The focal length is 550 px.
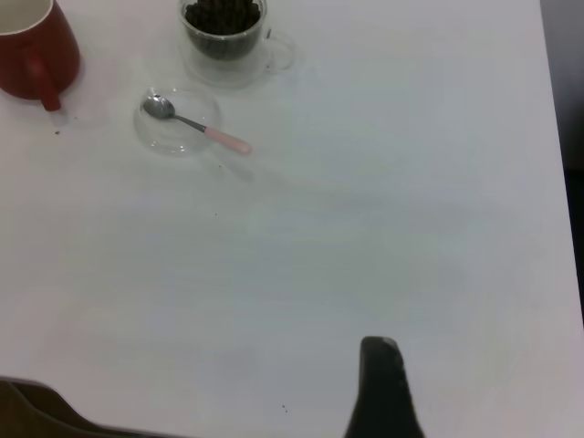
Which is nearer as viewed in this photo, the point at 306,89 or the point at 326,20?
the point at 306,89

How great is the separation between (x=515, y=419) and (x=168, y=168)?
38.0 centimetres

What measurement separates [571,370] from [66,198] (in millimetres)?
474

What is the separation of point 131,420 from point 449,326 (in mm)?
274

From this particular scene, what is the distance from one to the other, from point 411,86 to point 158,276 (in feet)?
1.123

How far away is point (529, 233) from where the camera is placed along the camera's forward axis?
53.3 cm

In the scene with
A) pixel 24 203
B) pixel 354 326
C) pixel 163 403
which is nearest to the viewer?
pixel 163 403

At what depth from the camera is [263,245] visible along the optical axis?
0.513m

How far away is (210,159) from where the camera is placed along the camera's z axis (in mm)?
556

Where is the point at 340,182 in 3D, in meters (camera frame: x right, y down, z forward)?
(0.053, -0.042, 0.550)

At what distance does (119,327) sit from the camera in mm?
470

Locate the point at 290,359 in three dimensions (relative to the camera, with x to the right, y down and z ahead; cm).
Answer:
(0.3, 11.3, 46.3)

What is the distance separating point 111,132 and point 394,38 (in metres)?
0.337

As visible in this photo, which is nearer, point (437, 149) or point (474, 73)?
point (437, 149)

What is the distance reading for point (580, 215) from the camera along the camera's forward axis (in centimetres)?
84.6

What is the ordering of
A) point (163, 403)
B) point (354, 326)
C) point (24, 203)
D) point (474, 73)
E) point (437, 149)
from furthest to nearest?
point (474, 73) → point (437, 149) → point (24, 203) → point (354, 326) → point (163, 403)

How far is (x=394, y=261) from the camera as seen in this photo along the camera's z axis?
1.678 ft

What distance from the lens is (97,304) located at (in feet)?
1.570

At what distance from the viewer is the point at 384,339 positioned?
18.63 inches

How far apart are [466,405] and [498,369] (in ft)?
0.143

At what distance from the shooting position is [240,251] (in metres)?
0.509

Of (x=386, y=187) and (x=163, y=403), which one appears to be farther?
(x=386, y=187)

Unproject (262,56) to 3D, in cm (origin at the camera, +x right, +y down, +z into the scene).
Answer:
(-2.8, -18.9, 62.5)
